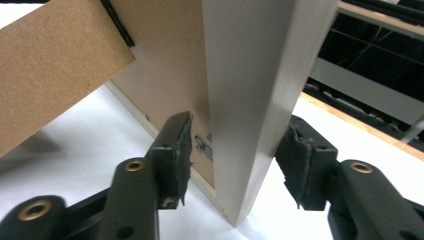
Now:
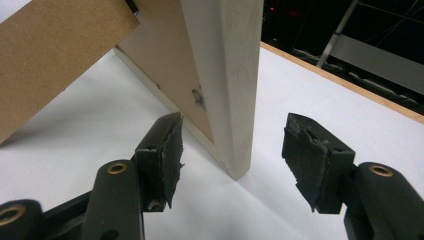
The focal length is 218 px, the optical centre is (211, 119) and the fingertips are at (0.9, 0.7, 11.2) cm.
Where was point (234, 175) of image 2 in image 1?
[233, 222]
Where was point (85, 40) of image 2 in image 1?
[68, 76]
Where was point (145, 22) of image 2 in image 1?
[142, 58]
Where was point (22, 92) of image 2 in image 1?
out of view
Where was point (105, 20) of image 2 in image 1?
[94, 54]
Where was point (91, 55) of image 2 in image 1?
[75, 93]
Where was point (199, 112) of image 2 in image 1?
[201, 159]
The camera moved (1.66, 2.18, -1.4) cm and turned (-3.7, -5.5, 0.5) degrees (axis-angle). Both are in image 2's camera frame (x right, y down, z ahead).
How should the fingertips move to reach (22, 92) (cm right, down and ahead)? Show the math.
Match in image 1: out of view, so can't triangulate
Depth by eye ≈ 15.6 cm
Right of the camera ≈ -13.7 cm
Down from the camera ≈ -2.0 cm
From the fingertips = (right, down, depth) − fingertips = (-13.7, -2.0, 15.6) − (0.9, 0.7, 11.2) = (-14.6, -2.7, 4.4) cm
Between the fingers? no
